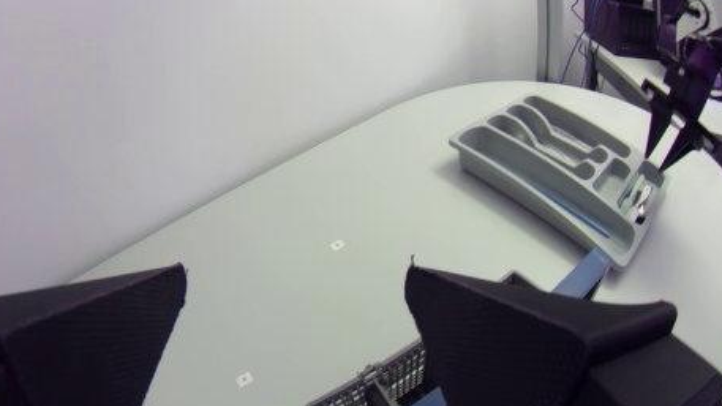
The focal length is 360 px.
The estimated depth of the surface at (580,48) from the camera is 46.9 inches.
Of the surface at (348,338) and the surface at (550,228), the camera is closer to the surface at (348,338).
Relative to the camera, the surface at (297,348) sits at a depth of 15.8 inches.
Depth-wise, of the surface at (127,199) and the surface at (458,63), the nearer is the surface at (127,199).
The camera is separated from the surface at (400,86) by 33.5 inches.
